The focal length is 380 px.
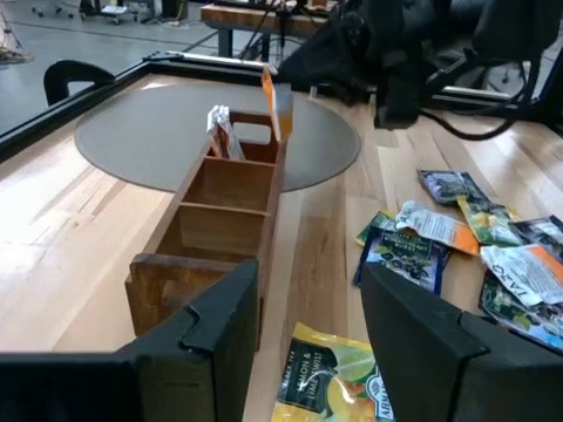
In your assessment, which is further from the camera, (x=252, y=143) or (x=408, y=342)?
(x=252, y=143)

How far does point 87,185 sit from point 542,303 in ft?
1.42

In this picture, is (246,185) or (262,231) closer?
(262,231)

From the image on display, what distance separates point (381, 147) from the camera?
1.751 ft

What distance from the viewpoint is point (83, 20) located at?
13.710ft

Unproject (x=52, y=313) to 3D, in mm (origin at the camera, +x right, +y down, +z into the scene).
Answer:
(-159, 71, 262)

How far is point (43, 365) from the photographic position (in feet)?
0.11

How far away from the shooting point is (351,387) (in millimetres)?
231

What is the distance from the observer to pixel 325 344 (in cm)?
25.7

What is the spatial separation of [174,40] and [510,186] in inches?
151.71

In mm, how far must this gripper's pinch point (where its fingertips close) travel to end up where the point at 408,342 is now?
37

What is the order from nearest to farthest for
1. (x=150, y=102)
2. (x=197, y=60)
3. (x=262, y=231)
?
(x=262, y=231) < (x=150, y=102) < (x=197, y=60)

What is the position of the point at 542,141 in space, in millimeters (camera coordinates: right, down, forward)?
(422, -113, 606)

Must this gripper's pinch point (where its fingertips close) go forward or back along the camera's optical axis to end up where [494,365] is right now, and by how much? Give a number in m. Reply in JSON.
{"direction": "back", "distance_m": 0.056}

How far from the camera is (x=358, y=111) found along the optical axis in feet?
2.10

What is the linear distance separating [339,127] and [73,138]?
1.198 ft

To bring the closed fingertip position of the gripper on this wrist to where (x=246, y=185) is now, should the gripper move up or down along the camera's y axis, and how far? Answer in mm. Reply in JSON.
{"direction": "up", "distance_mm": 44}

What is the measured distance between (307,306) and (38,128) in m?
0.41

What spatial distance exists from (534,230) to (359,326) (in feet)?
0.78

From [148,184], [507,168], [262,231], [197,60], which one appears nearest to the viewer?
[262,231]

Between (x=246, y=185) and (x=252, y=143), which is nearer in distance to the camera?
(x=246, y=185)

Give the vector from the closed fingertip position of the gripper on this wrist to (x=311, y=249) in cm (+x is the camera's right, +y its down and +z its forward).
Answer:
(1.6, 1.4, 23.2)

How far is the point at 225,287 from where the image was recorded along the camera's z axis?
0.274 feet

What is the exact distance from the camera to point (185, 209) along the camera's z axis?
293 millimetres

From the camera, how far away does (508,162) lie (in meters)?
0.53

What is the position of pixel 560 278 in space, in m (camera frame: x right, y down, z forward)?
(0.240, 0.058, 0.321)

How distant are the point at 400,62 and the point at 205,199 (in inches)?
8.75
